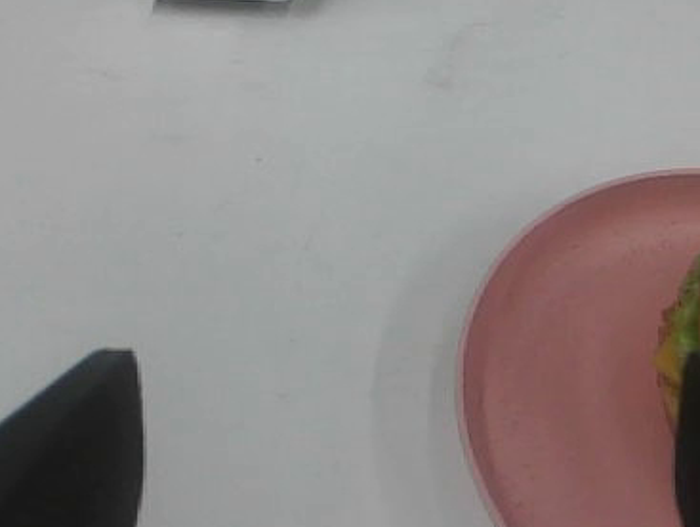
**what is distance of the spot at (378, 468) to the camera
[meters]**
about 0.368 meters

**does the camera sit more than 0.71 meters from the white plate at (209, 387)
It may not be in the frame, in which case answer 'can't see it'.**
can't see it

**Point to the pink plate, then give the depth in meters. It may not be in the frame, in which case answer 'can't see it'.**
(565, 379), 0.372 meters

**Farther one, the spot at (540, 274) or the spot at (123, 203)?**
the spot at (123, 203)

